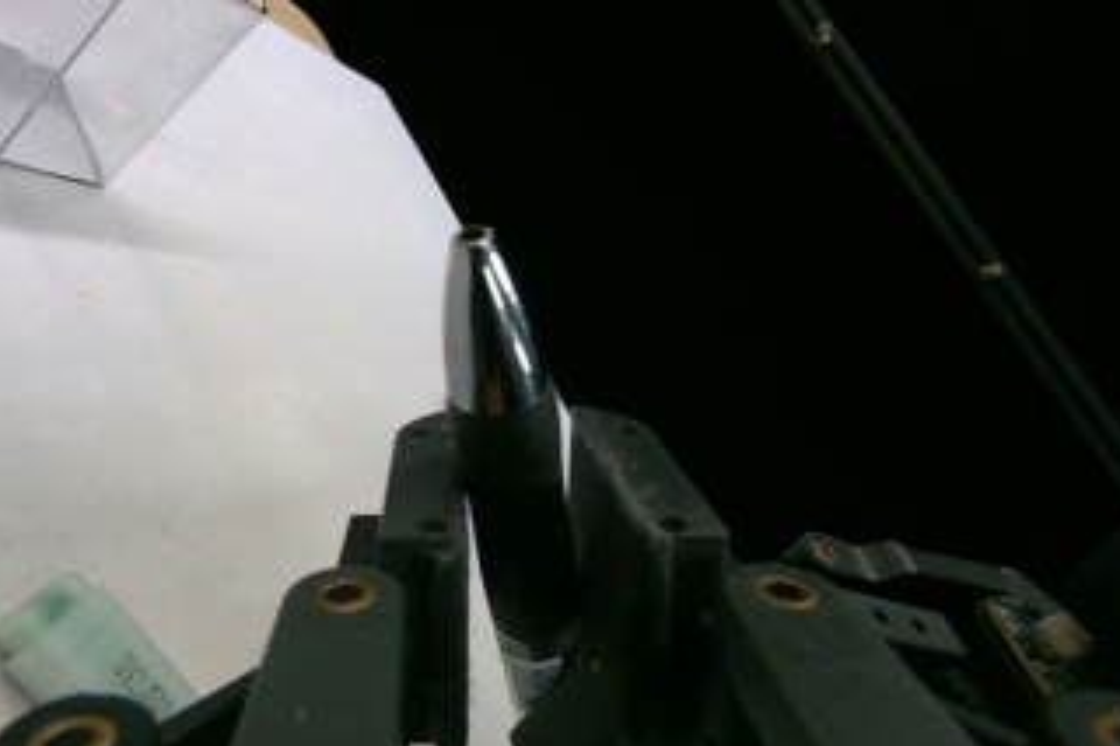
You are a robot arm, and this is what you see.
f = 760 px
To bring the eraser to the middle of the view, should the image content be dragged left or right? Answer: Right
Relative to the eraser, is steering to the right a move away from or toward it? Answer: Away from
